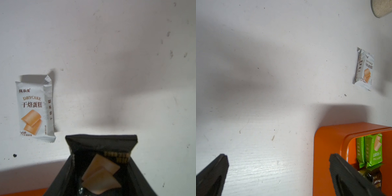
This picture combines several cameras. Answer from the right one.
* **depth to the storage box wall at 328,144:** 189 mm.
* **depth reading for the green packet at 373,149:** 260 mm.
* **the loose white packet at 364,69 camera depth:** 281 mm.
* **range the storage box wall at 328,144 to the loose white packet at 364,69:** 195 mm.
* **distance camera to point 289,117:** 184 mm.
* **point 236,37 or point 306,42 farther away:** Point 306,42.
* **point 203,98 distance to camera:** 118 mm.
